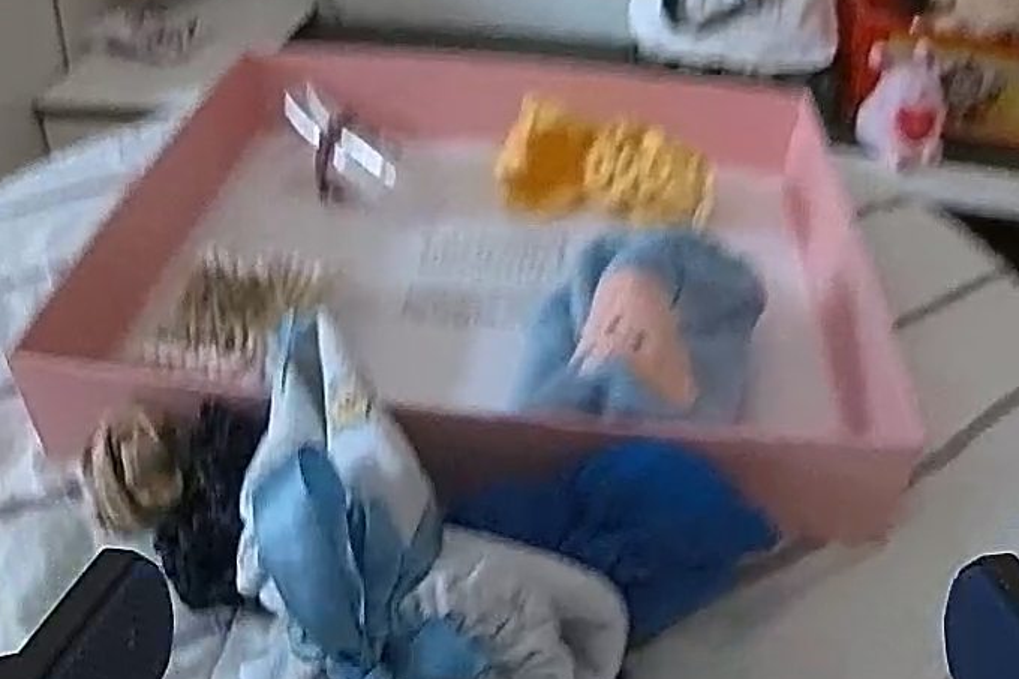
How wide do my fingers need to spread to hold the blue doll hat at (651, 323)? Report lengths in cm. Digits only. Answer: 7.5
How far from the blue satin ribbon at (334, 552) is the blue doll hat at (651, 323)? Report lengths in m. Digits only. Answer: 0.128
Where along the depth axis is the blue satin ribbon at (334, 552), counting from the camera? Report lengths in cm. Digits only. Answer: 17.5
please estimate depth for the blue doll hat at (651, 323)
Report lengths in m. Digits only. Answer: 0.272
